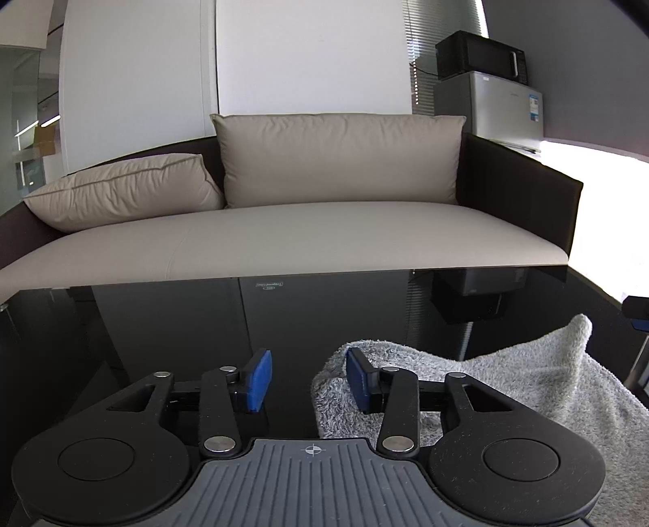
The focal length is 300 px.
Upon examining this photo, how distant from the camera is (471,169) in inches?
42.95

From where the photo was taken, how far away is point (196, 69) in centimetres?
112.8

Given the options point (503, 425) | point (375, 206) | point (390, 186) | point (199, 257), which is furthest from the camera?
point (390, 186)

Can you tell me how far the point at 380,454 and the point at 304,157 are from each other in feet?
3.548

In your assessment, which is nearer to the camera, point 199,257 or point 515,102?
point 199,257

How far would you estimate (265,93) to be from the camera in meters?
1.211

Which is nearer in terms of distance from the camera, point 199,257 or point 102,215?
point 199,257

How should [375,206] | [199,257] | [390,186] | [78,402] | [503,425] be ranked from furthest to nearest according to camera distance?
[390,186], [375,206], [199,257], [78,402], [503,425]

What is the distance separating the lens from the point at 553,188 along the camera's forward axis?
0.640m

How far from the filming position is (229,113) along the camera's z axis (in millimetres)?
1257

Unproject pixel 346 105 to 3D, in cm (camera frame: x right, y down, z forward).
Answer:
(17.0, -82.6, 122.6)

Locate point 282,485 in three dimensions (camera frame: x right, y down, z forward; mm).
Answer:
(-5, 39, 49)

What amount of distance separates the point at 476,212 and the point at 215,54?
137.4cm

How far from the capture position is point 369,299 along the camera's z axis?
359 mm

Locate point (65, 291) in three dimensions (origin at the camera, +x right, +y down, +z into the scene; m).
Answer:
(-0.481, 0.015, 0.454)

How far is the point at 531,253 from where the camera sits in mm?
572

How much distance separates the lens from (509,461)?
47mm

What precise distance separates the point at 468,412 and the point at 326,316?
26.5 centimetres

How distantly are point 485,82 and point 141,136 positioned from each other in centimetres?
172.1

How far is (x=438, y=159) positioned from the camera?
1023 millimetres

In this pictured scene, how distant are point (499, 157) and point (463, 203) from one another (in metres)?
0.302

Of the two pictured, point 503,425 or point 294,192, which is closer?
point 503,425

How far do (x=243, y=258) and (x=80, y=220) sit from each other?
0.997 meters
